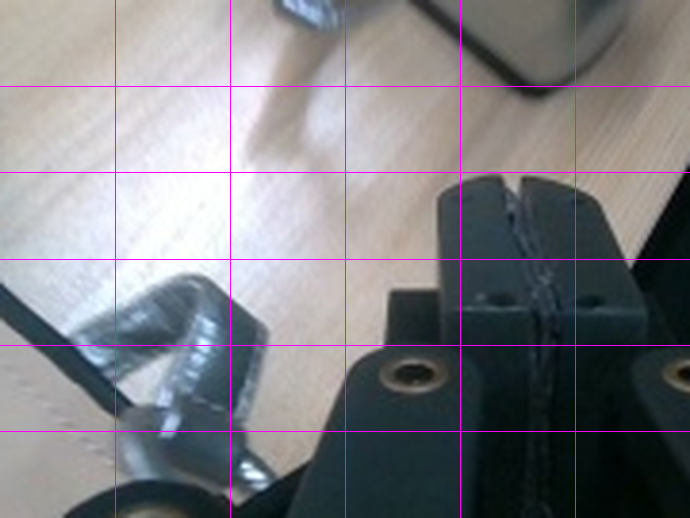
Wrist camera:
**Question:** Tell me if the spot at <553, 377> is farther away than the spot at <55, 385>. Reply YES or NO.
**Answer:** NO.

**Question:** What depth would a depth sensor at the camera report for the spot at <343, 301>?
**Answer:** 7.0 inches.

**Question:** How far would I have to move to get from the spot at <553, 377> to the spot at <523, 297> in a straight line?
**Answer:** 0.4 inches.

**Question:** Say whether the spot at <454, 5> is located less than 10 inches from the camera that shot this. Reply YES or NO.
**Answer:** YES.

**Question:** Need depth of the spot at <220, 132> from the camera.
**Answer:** 7.5 inches.

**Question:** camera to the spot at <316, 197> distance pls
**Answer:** 7.4 inches.

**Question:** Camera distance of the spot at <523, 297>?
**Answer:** 3.4 inches.

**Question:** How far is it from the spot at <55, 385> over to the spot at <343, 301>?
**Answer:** 2.2 inches.

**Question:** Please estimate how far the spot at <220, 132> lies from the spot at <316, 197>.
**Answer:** 1.0 inches.

